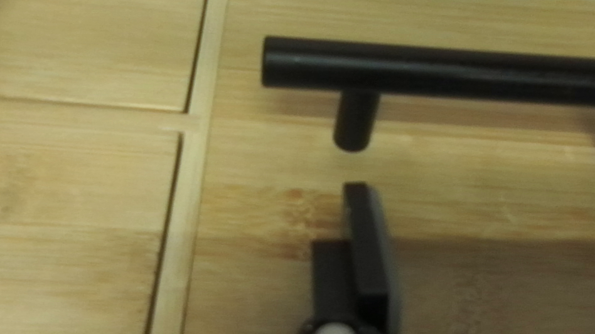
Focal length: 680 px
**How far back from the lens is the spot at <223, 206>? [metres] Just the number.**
0.165

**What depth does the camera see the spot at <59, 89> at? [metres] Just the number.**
0.184

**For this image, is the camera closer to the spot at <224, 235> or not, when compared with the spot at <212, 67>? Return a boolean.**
true

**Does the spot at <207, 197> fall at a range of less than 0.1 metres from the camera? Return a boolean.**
false

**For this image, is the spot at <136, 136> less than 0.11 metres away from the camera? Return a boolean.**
false

